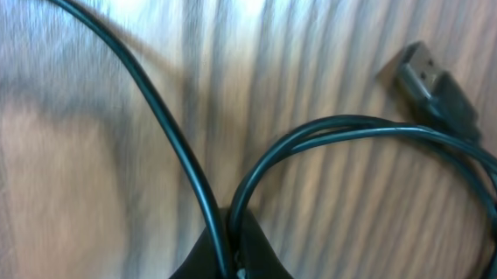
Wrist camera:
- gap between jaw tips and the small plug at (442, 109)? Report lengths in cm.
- Approximately 7.8 cm
